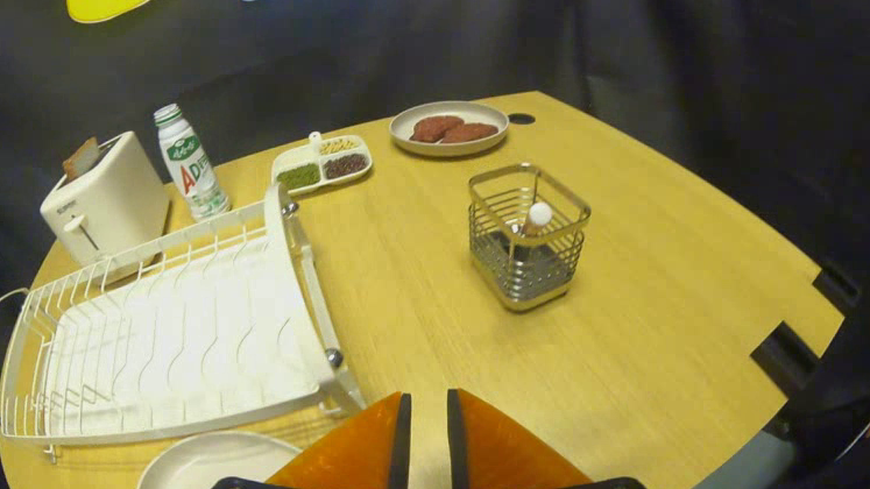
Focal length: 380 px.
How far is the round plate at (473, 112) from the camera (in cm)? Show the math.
Real size: about 20.7 cm
Edges: (389, 129), (507, 129)
Size in pixels = 507 - 389 = 118 px
Distance from the camera = focal length * real size / size in pixels = 380 * 20.7 / 118 = 66.7 cm
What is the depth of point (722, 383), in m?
0.226
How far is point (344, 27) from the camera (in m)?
0.690
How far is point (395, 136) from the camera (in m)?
0.598
